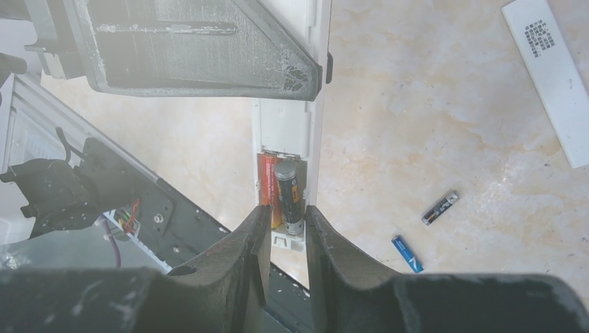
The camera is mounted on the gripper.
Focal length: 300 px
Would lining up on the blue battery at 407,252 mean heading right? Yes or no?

Yes.

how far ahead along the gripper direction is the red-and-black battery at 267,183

0.3 inches.

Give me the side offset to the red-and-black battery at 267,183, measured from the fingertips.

Left by 0.4 inches.

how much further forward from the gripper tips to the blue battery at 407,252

2.2 inches.

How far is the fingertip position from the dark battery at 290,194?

0.5 inches.

